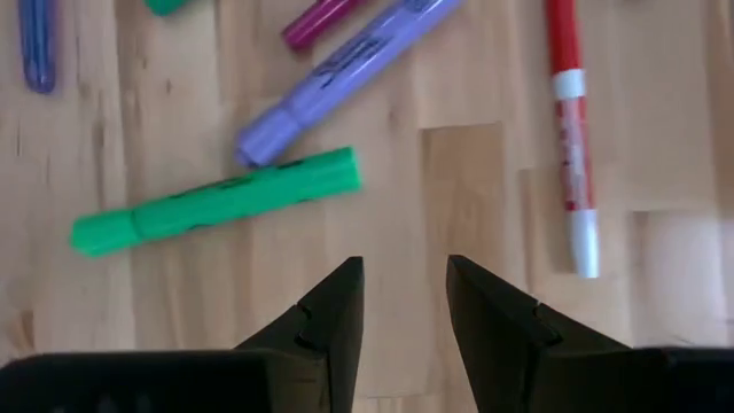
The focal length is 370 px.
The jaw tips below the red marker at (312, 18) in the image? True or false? True
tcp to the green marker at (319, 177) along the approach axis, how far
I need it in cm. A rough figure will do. 5 cm
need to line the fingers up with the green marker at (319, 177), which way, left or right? Left
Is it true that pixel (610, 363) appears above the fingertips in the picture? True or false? False
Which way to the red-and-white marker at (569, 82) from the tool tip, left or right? Right
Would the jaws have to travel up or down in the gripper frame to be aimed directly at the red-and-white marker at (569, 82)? Up
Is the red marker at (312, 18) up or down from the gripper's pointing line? Up
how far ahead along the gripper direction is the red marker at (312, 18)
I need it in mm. 81 mm
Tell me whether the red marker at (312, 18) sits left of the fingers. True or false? True
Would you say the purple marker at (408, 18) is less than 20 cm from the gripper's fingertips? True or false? True
